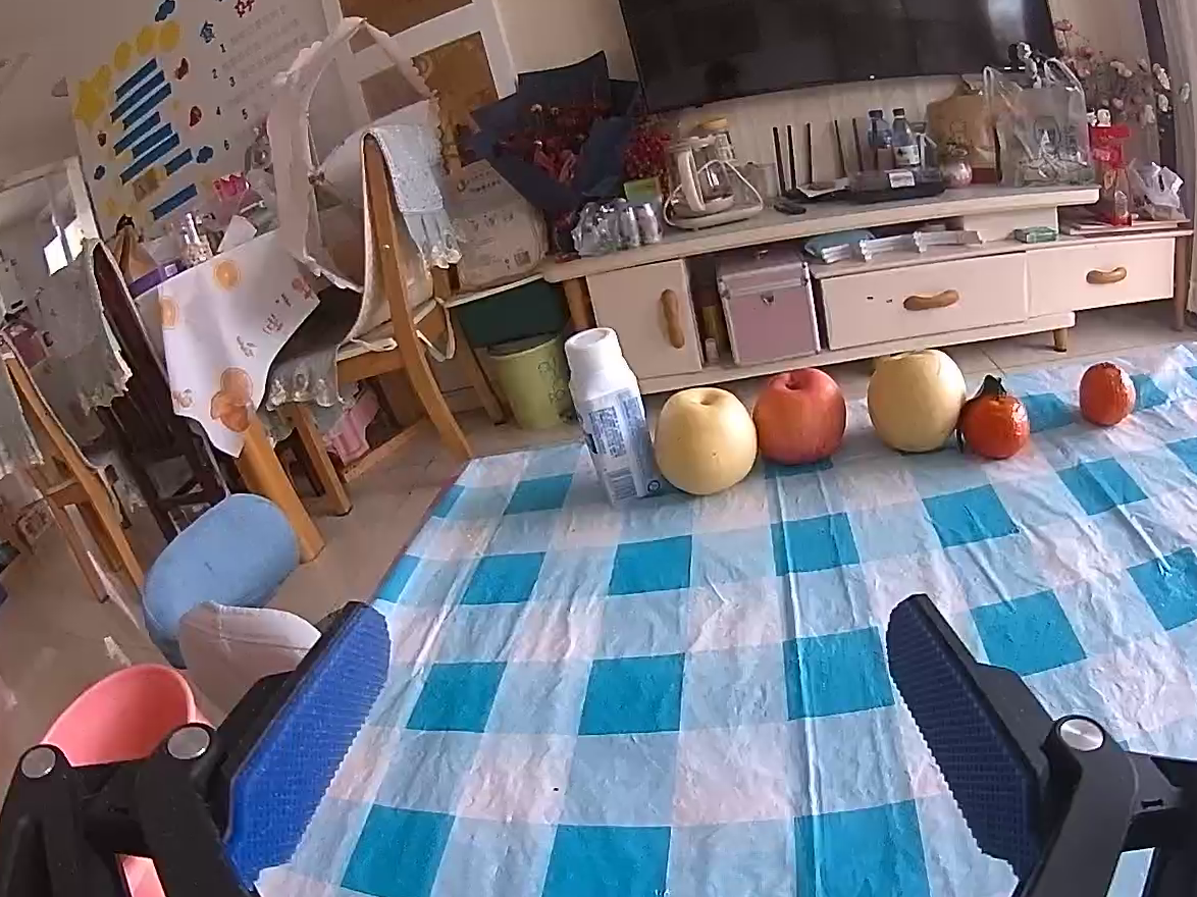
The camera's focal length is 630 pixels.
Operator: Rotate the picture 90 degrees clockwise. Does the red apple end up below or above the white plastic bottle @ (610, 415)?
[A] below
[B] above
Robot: [A]
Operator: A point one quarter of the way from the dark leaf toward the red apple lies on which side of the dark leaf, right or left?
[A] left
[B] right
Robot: [A]
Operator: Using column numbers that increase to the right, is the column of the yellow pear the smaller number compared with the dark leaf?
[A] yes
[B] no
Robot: [A]
